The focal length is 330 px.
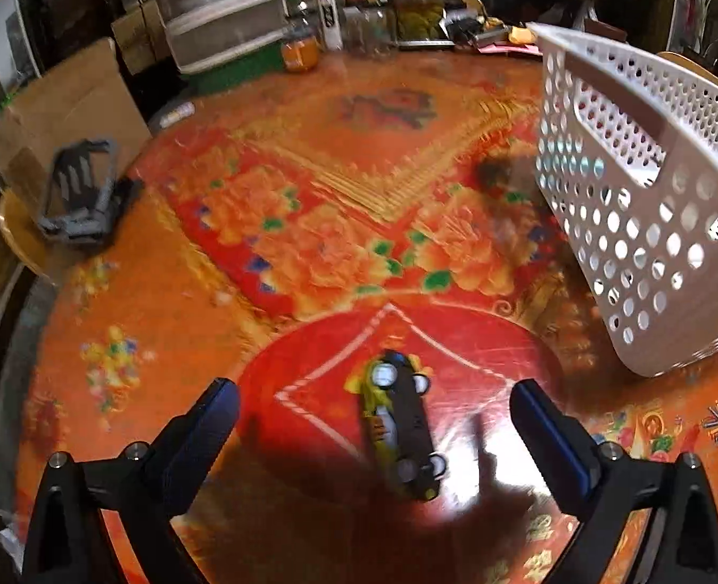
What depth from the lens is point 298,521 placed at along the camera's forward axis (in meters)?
0.13

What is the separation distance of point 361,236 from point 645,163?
0.29m

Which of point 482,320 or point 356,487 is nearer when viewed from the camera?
point 356,487

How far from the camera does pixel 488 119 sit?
0.978ft

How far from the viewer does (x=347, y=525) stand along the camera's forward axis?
0.416 feet

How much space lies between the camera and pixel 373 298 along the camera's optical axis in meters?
0.19

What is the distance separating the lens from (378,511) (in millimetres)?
129

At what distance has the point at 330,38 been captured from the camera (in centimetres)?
48.9

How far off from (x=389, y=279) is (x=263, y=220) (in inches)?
4.61

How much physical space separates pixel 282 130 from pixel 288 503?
35.6 centimetres

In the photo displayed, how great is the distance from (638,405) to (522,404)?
0.364 ft

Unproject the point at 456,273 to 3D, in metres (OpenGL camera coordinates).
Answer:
(0.060, 0.012, -0.196)

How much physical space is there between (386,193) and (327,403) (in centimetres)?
16.2

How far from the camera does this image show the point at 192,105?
18.87 inches

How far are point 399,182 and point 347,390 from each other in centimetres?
16.8

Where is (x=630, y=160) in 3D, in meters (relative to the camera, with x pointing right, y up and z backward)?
(0.248, 0.121, -0.205)

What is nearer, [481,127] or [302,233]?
[302,233]

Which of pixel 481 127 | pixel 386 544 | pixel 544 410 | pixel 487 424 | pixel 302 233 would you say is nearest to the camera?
pixel 544 410

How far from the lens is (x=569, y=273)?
182mm

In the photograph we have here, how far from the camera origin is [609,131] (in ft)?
0.62

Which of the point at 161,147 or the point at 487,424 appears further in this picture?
the point at 161,147

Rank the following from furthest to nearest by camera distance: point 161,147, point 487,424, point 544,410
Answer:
point 161,147 > point 487,424 > point 544,410

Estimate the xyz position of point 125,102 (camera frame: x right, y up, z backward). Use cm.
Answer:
(-36.6, 28.7, -34.5)
